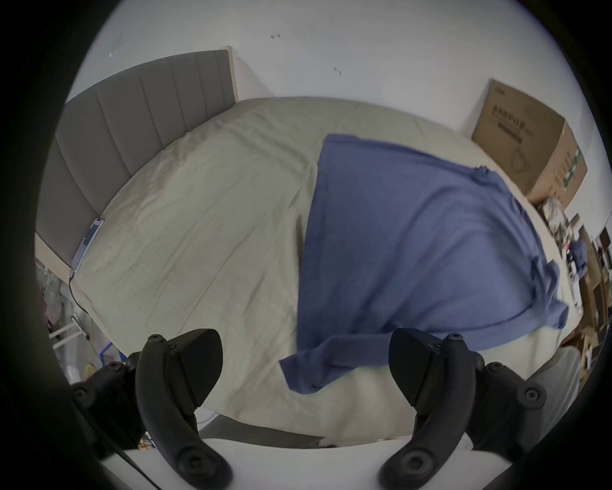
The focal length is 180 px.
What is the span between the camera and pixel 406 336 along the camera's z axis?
7.8cm

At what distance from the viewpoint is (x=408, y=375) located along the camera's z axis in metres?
0.064

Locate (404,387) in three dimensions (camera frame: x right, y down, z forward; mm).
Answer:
(48, 69, 62)

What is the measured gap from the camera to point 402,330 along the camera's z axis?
8.4 cm

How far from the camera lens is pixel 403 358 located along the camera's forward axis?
7.3 cm

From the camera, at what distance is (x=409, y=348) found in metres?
0.072

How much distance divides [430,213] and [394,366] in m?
0.215

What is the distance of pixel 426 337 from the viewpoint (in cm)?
6.9

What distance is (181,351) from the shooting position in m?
0.054

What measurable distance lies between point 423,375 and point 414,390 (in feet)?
0.034

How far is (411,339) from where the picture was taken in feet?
0.240

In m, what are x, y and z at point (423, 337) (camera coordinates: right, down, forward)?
(0.057, 0.045, 0.069)

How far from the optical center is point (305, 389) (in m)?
0.121

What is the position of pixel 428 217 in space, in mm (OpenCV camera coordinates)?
(167, -39, 209)
